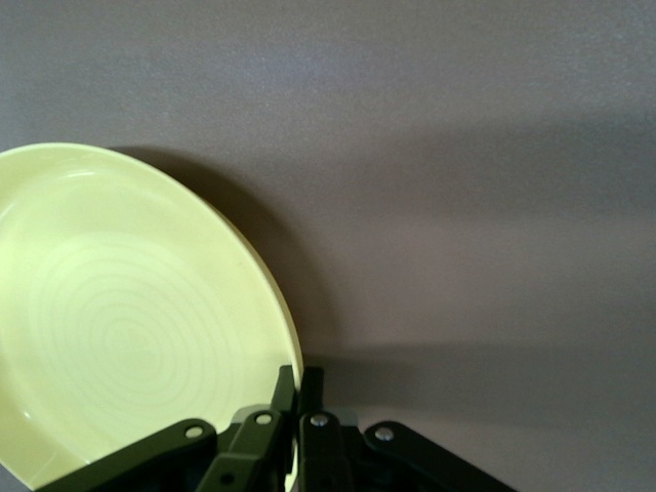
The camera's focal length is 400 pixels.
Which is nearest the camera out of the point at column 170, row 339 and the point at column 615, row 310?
the point at column 615, row 310
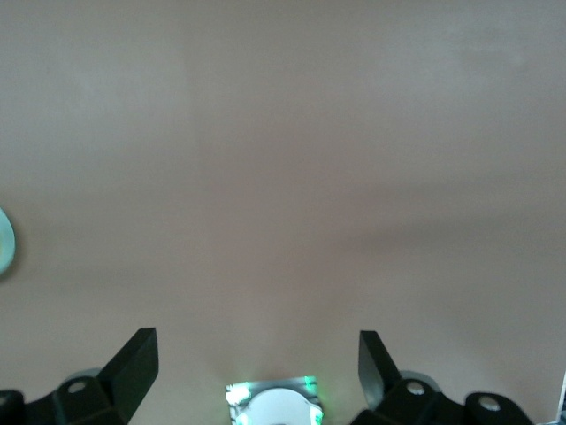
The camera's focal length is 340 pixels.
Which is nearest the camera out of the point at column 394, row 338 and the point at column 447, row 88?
the point at column 447, row 88
